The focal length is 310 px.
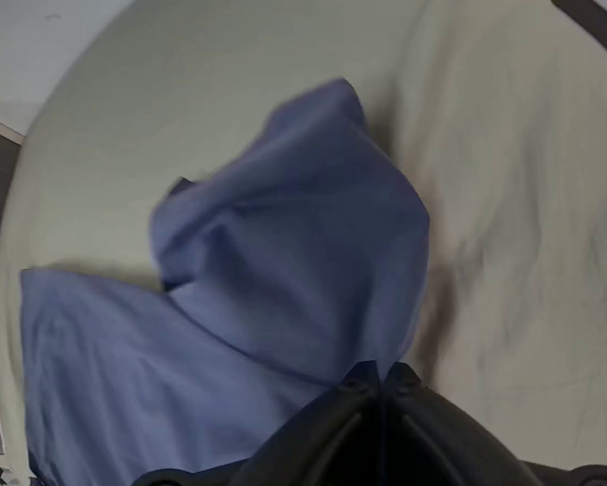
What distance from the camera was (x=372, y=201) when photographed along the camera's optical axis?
131 mm

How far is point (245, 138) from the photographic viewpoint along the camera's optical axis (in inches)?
7.89

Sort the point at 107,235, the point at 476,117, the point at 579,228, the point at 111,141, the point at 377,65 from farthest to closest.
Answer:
1. the point at 111,141
2. the point at 107,235
3. the point at 377,65
4. the point at 476,117
5. the point at 579,228

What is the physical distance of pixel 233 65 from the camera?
234 millimetres

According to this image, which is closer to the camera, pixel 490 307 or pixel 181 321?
pixel 490 307

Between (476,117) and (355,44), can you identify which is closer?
(476,117)

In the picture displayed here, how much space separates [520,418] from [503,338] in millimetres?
38

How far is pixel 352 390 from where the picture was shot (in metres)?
0.085

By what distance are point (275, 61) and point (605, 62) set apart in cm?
23.0

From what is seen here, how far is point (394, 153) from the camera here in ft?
0.489

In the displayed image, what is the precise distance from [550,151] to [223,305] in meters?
0.178

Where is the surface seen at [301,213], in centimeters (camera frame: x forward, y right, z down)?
(14.2, -0.1, -1.3)

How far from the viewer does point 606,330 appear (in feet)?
0.278

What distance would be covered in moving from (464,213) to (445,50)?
0.353 ft

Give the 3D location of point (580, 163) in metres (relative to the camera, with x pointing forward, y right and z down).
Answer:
(0.103, 0.130, -0.039)

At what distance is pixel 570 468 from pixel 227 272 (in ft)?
0.625

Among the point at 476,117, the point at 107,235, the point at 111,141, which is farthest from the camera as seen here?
the point at 111,141

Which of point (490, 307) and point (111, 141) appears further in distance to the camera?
point (111, 141)

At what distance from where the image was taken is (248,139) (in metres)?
0.199

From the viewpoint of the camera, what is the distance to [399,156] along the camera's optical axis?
0.484ft

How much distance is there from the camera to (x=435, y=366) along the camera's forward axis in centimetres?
11.9

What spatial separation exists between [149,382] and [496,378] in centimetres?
20.3

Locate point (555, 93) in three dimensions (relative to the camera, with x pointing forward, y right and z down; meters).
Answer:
(0.114, 0.131, -0.083)
